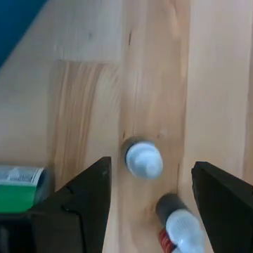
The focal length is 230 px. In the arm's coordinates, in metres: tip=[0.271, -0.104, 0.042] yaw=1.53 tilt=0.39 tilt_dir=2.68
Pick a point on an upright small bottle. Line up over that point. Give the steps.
Upright small bottle: pixel (143, 158)
Going straight down, the gripper lands at: (148, 163)
Error right in the image ≈ -0.002 m
Error up in the image ≈ 0.003 m
Image right, in the arm's axes = (cos(yaw), sin(yaw)) = (cos(1.53), sin(1.53)) = (0.041, 0.999)
Image up, in the arm's axes = (-sin(yaw), cos(yaw)) = (-0.999, 0.041)
Move = error right · image right + error up · image up = -0.002 · (0.041, 0.999) + 0.003 · (-0.999, 0.041) = (-0.003, -0.002) m
Goal = tip + move = (0.271, -0.104) + (-0.003, -0.002) = (0.268, -0.106) m
Length of the move = √((-0.003)² + (-0.002)²) = 0.004 m
Lined up to begin with (within 0.02 m)? 0.004 < 0.02, so yes
